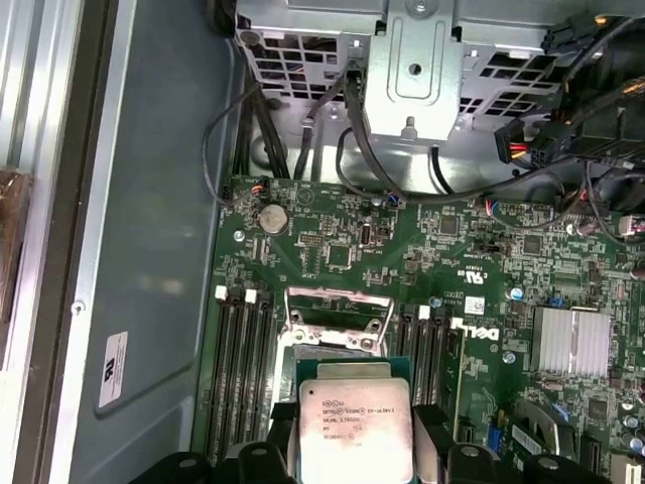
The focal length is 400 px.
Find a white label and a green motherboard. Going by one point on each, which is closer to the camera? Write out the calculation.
White label: pixel (114, 368), depth: about 17.4 cm
Green motherboard: pixel (403, 243), depth: about 27.9 cm
Depths: 17.4 < 27.9
Closer to the camera: white label
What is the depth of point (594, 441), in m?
0.259
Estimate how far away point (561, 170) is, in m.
0.276
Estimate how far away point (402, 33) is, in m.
0.204
